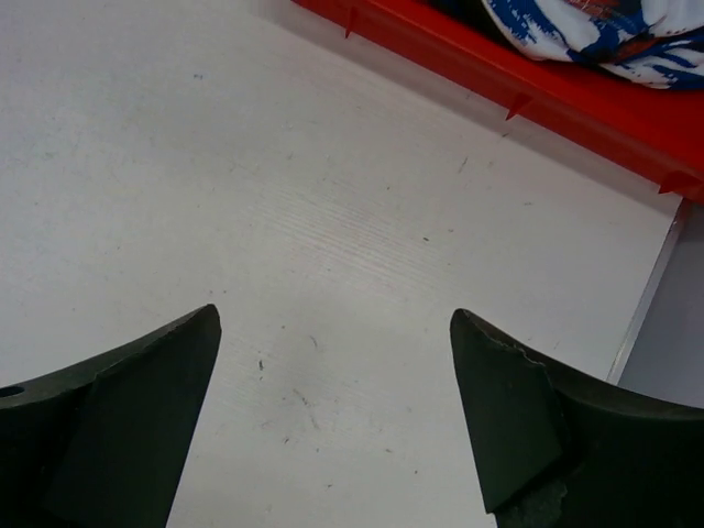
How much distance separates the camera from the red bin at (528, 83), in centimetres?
29.1 centimetres

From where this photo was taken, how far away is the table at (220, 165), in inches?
13.2 inches

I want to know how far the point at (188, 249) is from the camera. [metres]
0.334 metres

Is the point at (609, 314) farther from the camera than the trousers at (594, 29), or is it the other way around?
the point at (609, 314)

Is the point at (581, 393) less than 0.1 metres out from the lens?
yes

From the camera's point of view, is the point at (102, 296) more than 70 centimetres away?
no

